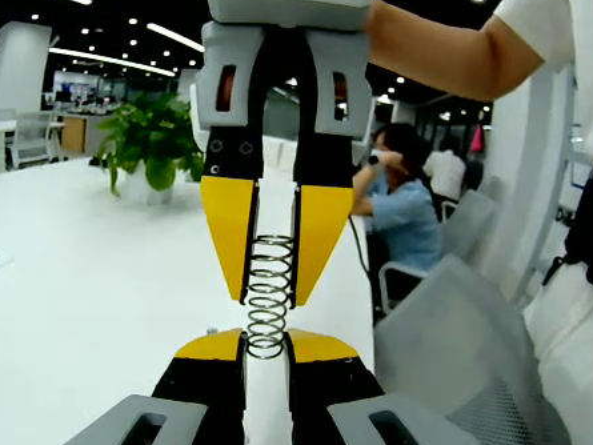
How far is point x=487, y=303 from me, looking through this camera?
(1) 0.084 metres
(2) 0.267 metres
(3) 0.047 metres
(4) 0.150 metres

(2)

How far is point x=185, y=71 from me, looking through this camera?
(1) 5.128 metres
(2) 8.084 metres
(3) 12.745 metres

(1)

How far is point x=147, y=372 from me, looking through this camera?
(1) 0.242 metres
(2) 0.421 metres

(1)

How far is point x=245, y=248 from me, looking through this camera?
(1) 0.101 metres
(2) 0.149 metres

(1)

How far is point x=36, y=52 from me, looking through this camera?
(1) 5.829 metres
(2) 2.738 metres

(2)

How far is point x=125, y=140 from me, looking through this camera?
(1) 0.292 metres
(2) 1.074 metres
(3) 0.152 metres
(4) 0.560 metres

(4)

